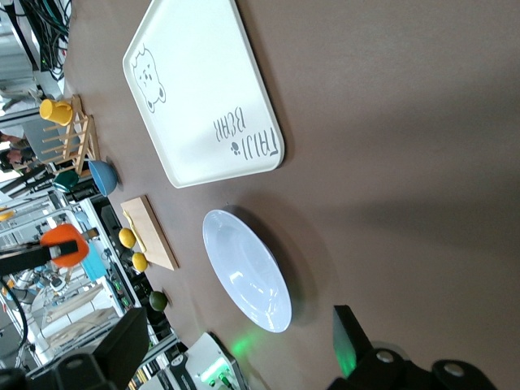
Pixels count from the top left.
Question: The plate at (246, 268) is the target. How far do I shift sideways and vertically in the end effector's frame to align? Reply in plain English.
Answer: To center the plate at (246, 268) on the tool axis, the gripper moves 1.3 cm left and 11.3 cm down.

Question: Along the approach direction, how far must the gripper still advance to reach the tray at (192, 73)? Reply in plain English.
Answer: The approach depth from the fingertips to the tray at (192, 73) is about 30.6 cm.

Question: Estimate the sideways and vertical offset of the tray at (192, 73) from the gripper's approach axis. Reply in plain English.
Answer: To line the gripper up with the tray at (192, 73) in its own frame, it should move 8.5 cm left and 20.0 cm up.

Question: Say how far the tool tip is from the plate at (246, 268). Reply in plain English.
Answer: The plate at (246, 268) lies roughly 40.0 cm from the fingertips.

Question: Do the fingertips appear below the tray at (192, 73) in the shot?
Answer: Yes.

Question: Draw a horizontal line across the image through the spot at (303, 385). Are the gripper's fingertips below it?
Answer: No.

